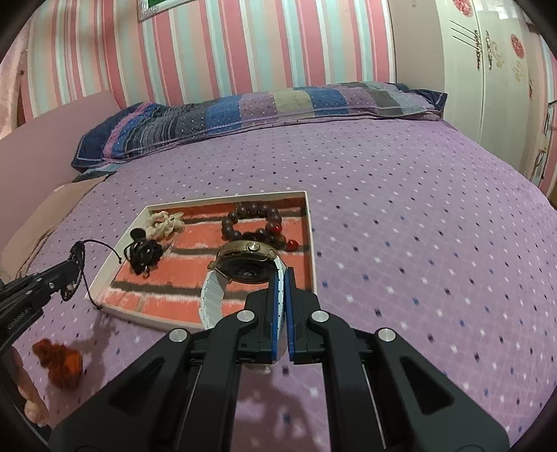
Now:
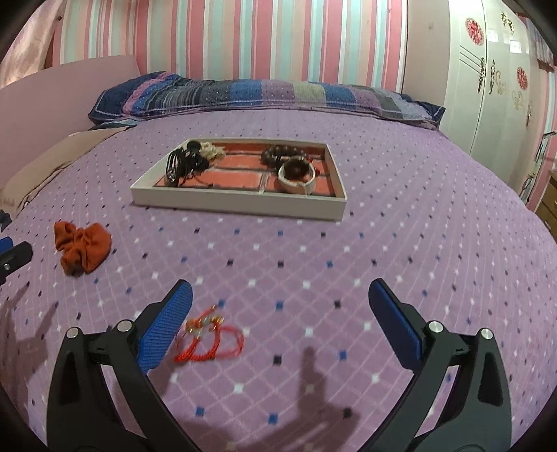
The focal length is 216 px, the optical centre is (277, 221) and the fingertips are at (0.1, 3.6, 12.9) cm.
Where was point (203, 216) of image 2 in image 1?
[155, 336]
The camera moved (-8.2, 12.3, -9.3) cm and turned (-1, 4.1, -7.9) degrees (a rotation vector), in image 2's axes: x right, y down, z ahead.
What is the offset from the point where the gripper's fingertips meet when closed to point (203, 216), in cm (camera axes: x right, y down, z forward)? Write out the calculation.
Match in image 1: (155, 336)
Lens distortion: too large to triangulate
Depth by eye ≈ 28.7 cm
Right of the camera ≈ -10.3 cm
Down from the camera ≈ -0.7 cm
Offset = (right, down, depth) − fingertips = (-10.3, -0.7, 28.7) − (0.1, 3.6, 12.9) = (-10.4, -4.3, 15.8) cm
If I closed now, would that point be between the fingertips? no
